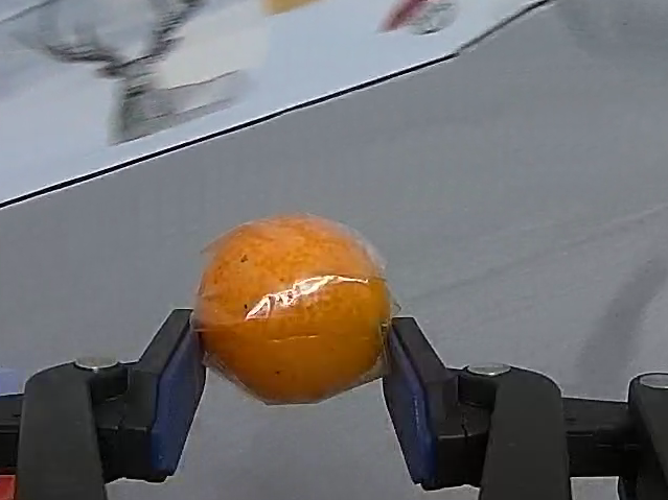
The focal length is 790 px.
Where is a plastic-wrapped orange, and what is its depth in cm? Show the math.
Pixel: (293, 294)
Endpoints: (196, 308), (391, 308)
Span in pixels = 391 - 196 = 195 px
Physical span ≈ 3.4 cm
Depth = focal length × physical span / span in pixels = 790 × 3.4 / 195 = 13.8 cm
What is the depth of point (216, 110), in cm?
59.3
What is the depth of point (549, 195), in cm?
41.4
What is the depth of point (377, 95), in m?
0.54
